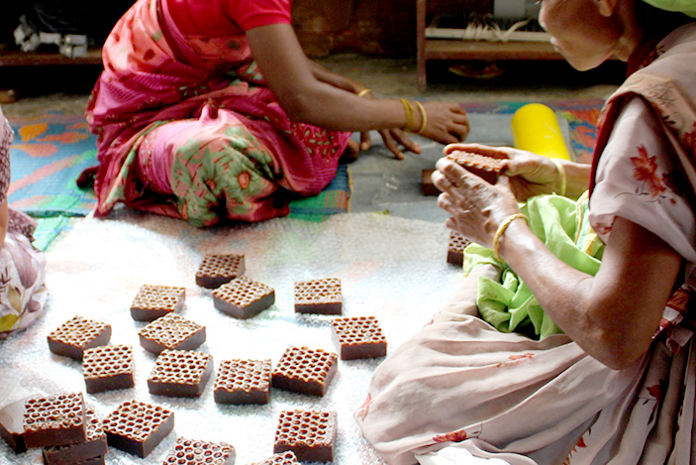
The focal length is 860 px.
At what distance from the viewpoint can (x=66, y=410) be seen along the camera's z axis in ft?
6.04

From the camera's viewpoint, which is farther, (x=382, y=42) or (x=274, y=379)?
(x=382, y=42)

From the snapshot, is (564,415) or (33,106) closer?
(564,415)

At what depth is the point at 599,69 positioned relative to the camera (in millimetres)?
4643

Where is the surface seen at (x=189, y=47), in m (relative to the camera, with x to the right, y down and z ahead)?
(-0.56, -0.66, 2.98)

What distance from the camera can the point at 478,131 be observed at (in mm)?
3709

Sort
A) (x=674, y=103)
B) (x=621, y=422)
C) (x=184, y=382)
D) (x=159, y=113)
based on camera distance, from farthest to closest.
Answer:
(x=159, y=113), (x=184, y=382), (x=621, y=422), (x=674, y=103)

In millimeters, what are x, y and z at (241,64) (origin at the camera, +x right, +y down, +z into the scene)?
(-399, -625, 3150)

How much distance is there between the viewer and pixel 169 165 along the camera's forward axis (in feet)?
9.45

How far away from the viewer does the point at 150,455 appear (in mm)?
1905

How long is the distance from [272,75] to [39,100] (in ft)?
7.01

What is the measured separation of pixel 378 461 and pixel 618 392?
1.71 ft

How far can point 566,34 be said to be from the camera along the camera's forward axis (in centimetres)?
166

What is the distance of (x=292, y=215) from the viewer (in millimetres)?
3082

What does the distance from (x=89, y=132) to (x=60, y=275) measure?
1.43 meters

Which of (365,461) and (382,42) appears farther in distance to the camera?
(382,42)

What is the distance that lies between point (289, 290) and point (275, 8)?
0.94 m

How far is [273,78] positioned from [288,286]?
28.1 inches

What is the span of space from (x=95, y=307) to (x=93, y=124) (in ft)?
3.35

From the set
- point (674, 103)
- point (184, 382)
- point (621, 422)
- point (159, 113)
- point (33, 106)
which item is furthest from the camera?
point (33, 106)

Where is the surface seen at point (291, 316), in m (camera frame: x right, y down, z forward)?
(-0.16, 0.24, 2.46)

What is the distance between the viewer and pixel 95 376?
207 centimetres

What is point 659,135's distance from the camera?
145 centimetres
